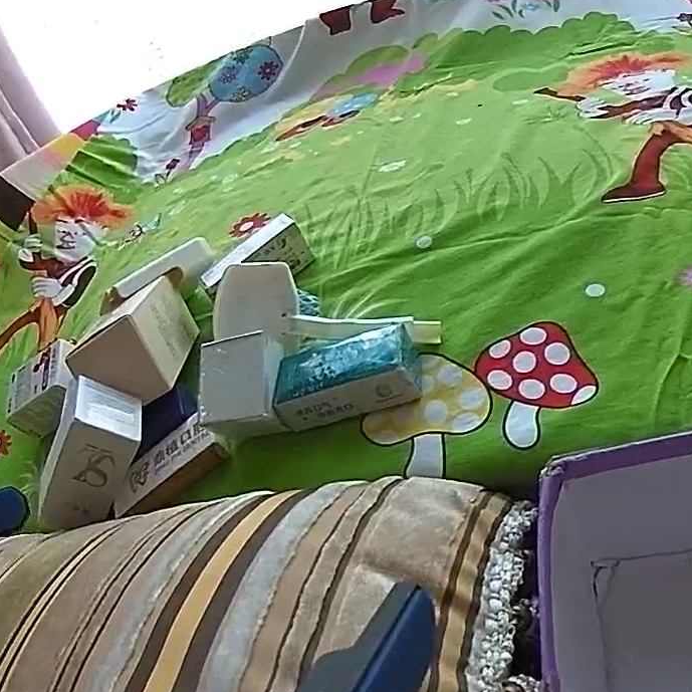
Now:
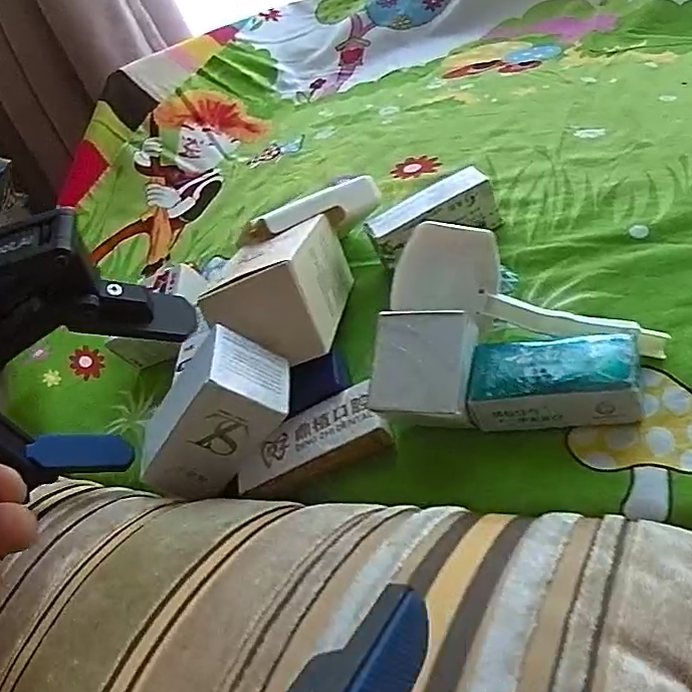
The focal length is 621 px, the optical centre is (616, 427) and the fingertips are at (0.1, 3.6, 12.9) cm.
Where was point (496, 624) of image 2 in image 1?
[264, 555]
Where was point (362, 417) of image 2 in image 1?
[201, 436]
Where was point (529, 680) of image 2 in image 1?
[283, 592]
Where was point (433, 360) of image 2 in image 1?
[242, 375]
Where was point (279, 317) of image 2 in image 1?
[128, 364]
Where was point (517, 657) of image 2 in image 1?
[276, 576]
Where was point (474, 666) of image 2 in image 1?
[242, 588]
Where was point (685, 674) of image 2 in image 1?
[429, 586]
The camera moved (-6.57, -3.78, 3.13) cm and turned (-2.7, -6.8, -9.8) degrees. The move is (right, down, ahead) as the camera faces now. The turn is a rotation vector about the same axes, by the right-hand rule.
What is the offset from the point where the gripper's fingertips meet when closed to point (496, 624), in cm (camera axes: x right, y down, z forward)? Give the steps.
In image 1: (264, 555)
Lens distortion: large, but it mostly cancels out here
Without the rotation = (264, 555) rotated by (2.7, 6.8, 9.8) degrees = (344, 467)
Shift in y = 467 - 624 = -157 px
Pixels from centre = 467 - 427 = 40 px
Depth = (focal length · move down - pixels from centre · move ahead) / shift = (621 · (-3.78) - 40 · 3.13) / (-157) = (-2347.38 - 125.2) / (-157) = -2472.58 / (-157) = 15.7 cm
Right of the camera ≈ -3.2 cm
Down from the camera ≈ 5.3 cm
Offset = (right, down, depth) - fingertips = (-3.2, 5.3, 15.7) - (0.1, 3.6, 12.9) = (-3.3, 1.7, 2.8) cm
Is that point where the fingertips would close? no
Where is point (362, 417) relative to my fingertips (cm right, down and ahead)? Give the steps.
In image 1: (201, 436)
Lens distortion: too large to triangulate
Estimated depth ≈ 26.1 cm
Right of the camera ≈ -11.4 cm
Down from the camera ≈ -0.4 cm
Offset = (right, down, depth) - fingertips = (-11.4, -0.4, 26.1) - (0.1, 3.6, 12.9) = (-11.5, -4.0, 13.2) cm
Is that point where the fingertips would close? no
